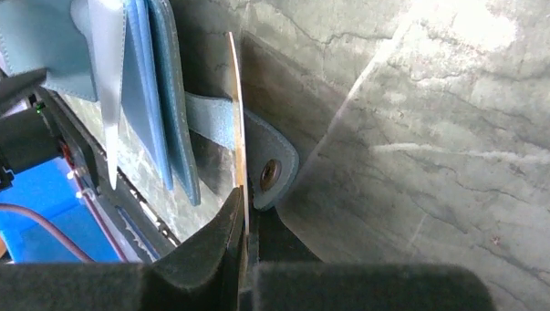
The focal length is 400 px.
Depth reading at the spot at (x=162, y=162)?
17.0 centimetres
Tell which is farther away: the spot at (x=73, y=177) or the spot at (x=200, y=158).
the spot at (x=73, y=177)
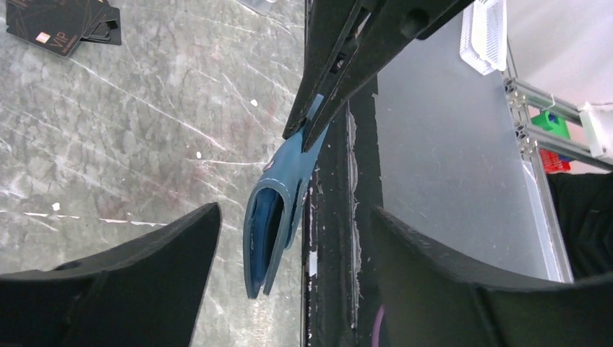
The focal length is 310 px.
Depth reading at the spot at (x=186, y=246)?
10.8 centimetres
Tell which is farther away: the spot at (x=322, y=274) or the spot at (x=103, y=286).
the spot at (x=322, y=274)
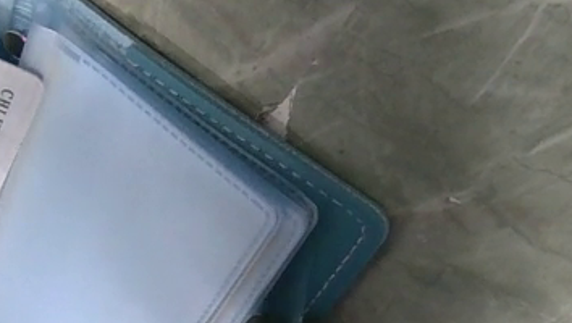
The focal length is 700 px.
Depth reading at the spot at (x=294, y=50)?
12.3 centimetres
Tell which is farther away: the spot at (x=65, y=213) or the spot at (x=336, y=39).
the spot at (x=65, y=213)
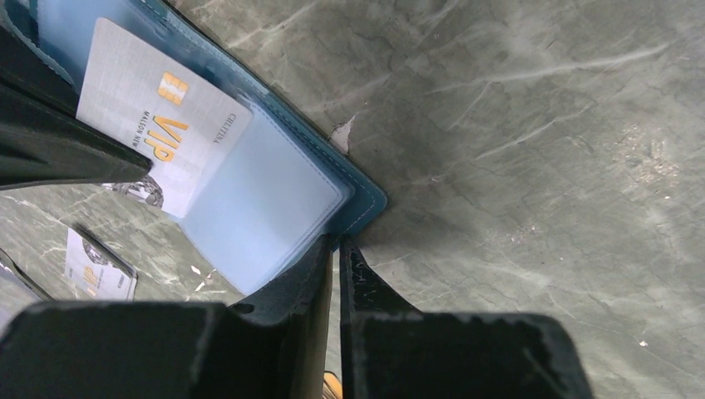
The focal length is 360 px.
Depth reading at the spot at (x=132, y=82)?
12.8 centimetres
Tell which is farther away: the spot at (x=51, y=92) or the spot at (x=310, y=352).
the spot at (x=51, y=92)
